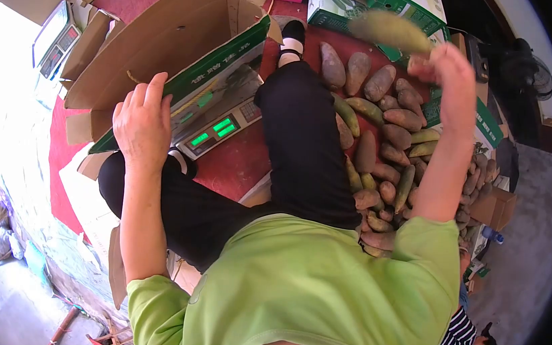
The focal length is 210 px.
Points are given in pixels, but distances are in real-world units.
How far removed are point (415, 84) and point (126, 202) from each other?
944 mm

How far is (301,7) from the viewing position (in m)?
0.591

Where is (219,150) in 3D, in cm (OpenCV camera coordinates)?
(-18.8, -7.4, 67.0)

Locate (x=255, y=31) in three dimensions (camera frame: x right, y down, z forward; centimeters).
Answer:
(-2.5, -19.0, 23.0)

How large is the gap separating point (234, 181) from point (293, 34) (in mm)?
541

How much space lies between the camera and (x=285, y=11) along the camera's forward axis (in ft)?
1.936

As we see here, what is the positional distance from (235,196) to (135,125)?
0.558 metres

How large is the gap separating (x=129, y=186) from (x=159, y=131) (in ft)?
0.281

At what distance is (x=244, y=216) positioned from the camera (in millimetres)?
420

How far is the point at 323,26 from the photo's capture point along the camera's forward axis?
620 millimetres

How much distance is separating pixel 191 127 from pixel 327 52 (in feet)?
1.665

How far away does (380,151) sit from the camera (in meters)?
0.716

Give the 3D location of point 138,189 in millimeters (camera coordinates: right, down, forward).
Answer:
(-174, 22, 220)

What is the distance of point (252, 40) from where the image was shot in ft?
0.876

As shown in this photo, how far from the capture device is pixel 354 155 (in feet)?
2.418

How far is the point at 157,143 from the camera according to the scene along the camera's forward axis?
0.213 metres

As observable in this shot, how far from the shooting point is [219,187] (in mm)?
706
